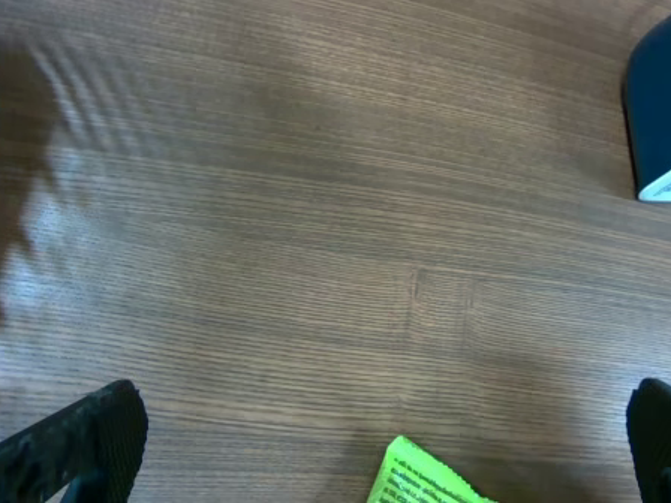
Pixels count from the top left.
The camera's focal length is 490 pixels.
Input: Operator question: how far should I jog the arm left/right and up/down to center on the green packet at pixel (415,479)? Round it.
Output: right 1 centimeter and down 15 centimeters
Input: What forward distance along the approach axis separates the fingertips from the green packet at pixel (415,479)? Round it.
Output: 10 centimeters
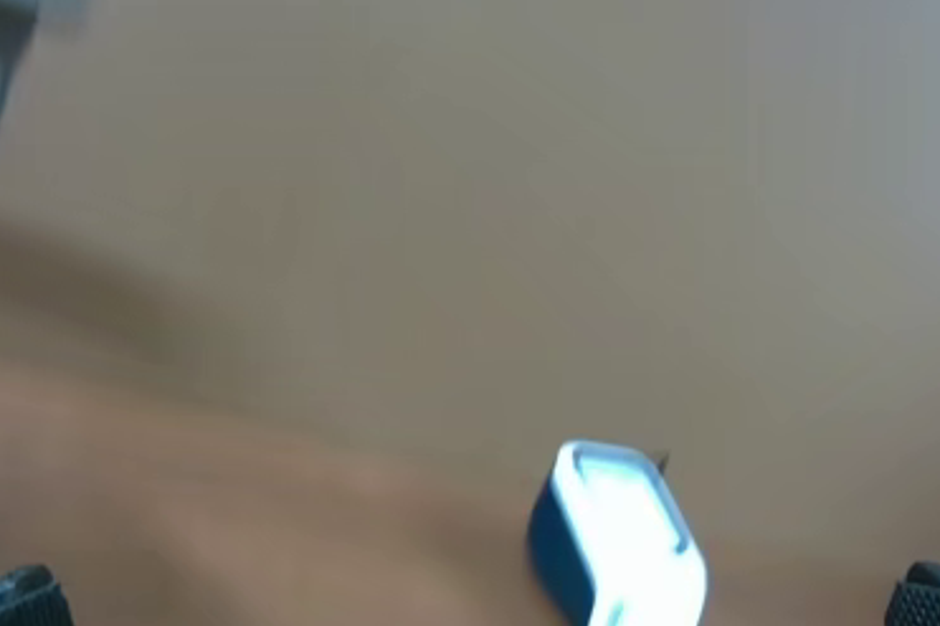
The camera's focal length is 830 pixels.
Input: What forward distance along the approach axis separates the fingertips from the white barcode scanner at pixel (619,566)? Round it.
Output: 32 centimeters
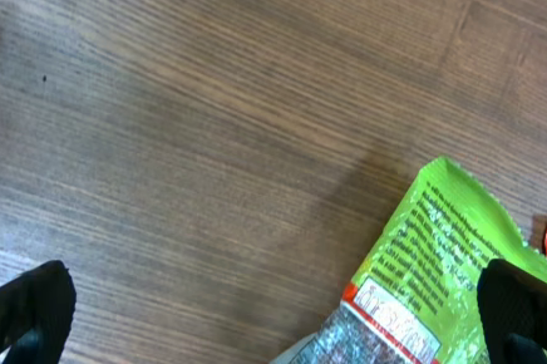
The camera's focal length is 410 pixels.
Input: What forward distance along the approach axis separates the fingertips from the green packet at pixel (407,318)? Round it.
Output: 5 centimeters
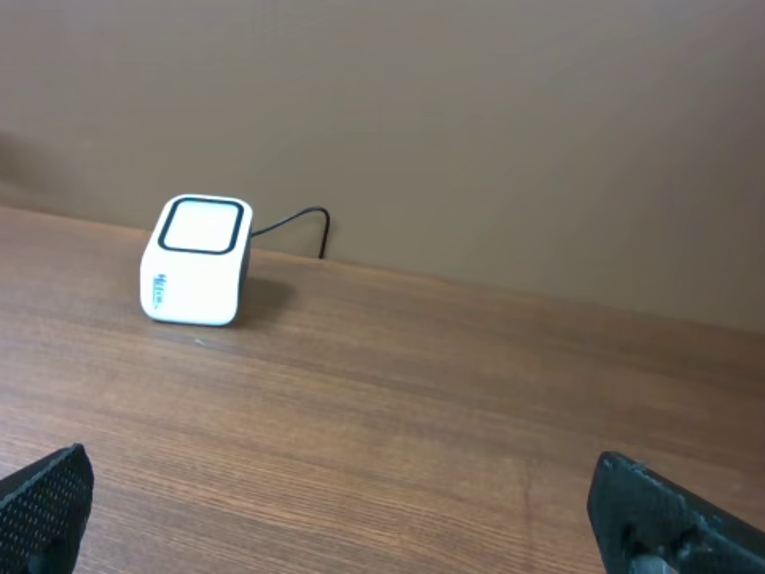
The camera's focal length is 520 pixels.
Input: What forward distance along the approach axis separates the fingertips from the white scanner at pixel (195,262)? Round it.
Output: 36 centimeters
